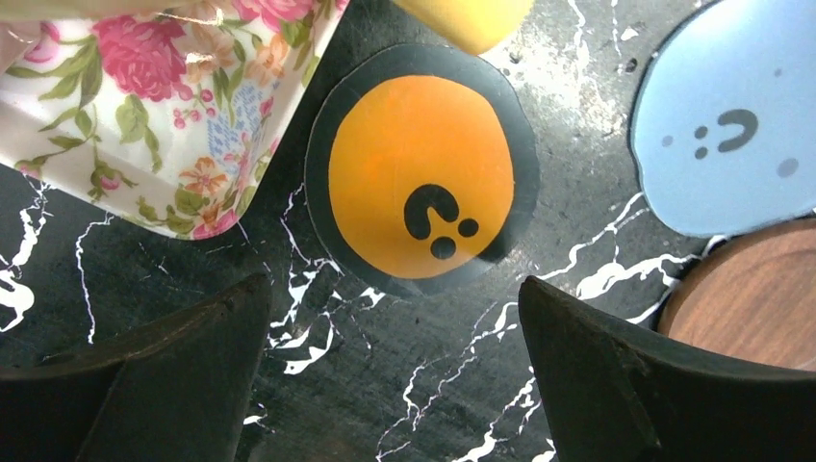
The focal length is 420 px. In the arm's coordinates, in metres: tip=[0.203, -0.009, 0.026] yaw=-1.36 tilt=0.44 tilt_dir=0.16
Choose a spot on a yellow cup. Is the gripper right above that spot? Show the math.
Yellow cup: at (474, 23)
Spot straight below the gripper: (393, 264)
Gap right in the image ≈ 0.009 m
Gap up in the image ≈ 0.081 m
Image right, in the arm's axes = (cos(yaw), sin(yaw)) = (cos(-1.36), sin(-1.36)) = (0.209, -0.978)
Image up, in the arm's axes = (-sin(yaw), cos(yaw)) = (0.978, 0.209)
Move = gap right × image right + gap up × image up = 0.009 × (0.209, -0.978) + 0.081 × (0.978, 0.209) = (0.081, 0.008) m
Goal = tip + move = (0.203, -0.009) + (0.081, 0.008) = (0.284, -0.001) m
Distance to move = √(0.081² + 0.008²) = 0.081 m
Lined up (within 0.02 m)? 0.081 ≥ 0.02, so no
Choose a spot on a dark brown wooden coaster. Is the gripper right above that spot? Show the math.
Dark brown wooden coaster: at (740, 308)
Spot straight below the gripper: (393, 264)
Gap right in the image ≈ 0.142 m
Gap up in the image ≈ -0.019 m
Image right, in the arm's axes = (cos(yaw), sin(yaw)) = (cos(-1.36), sin(-1.36)) = (0.209, -0.978)
Image up, in the arm's axes = (-sin(yaw), cos(yaw)) = (0.978, 0.209)
Move = gap right × image right + gap up × image up = 0.142 × (0.209, -0.978) + (-0.019) × (0.978, 0.209) = (0.011, -0.143) m
Goal = tip + move = (0.203, -0.009) + (0.011, -0.143) = (0.214, -0.152) m
Distance to move = √(0.011² + (-0.143)²) = 0.143 m
Lined up (within 0.02 m)? 0.143 ≥ 0.02, so no
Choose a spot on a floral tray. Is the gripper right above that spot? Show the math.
Floral tray: at (148, 98)
Spot straight below the gripper: (393, 264)
Gap right in the image ≈ -0.077 m
Gap up in the image ≈ 0.064 m
Image right, in the arm's axes = (cos(yaw), sin(yaw)) = (cos(-1.36), sin(-1.36)) = (0.209, -0.978)
Image up, in the arm's axes = (-sin(yaw), cos(yaw)) = (0.978, 0.209)
Move = gap right × image right + gap up × image up = -0.077 × (0.209, -0.978) + 0.064 × (0.978, 0.209) = (0.046, 0.089) m
Goal = tip + move = (0.203, -0.009) + (0.046, 0.089) = (0.249, 0.080) m
Distance to move = √(0.046² + 0.089²) = 0.100 m
Lined up (within 0.02 m)? 0.100 ≥ 0.02, so no
